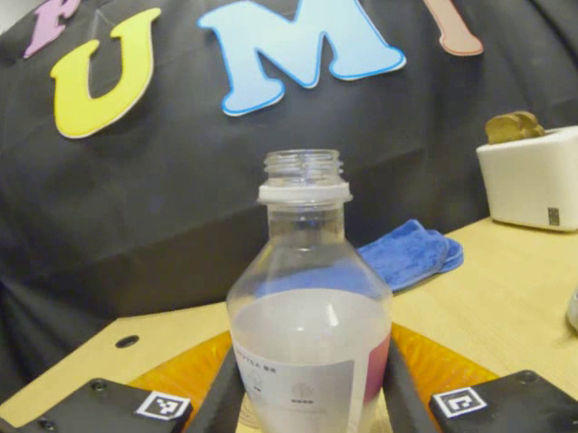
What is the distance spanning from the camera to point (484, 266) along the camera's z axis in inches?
14.74

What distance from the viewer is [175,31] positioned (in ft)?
1.469

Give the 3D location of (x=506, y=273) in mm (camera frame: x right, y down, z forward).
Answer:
(314, 100, 325)

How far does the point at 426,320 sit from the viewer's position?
0.310m

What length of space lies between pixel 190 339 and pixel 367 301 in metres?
0.469

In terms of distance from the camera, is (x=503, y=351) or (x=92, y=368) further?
(x=92, y=368)

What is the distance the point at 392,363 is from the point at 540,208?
47.8 cm

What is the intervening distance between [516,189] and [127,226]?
0.756 m

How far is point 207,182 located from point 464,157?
0.506 m

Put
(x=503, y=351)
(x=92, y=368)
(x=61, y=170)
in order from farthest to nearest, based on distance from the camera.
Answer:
1. (x=61, y=170)
2. (x=92, y=368)
3. (x=503, y=351)

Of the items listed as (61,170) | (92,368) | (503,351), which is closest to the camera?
(503,351)

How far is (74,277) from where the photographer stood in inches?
21.49

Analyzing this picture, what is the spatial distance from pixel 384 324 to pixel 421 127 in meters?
0.505

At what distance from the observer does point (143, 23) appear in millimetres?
440

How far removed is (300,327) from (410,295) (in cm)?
35.1

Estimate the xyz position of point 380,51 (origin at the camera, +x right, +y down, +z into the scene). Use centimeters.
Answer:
(17.5, -36.5, 45.6)

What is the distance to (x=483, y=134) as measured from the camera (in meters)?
0.488

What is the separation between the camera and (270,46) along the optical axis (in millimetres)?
457

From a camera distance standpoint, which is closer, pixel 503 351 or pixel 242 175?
pixel 503 351

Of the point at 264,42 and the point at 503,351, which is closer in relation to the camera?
the point at 503,351

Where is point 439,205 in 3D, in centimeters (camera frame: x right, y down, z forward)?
(29.7, -2.2, 51.7)

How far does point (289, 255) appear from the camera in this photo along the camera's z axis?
0.328 feet

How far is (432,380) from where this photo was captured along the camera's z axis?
0.079 m
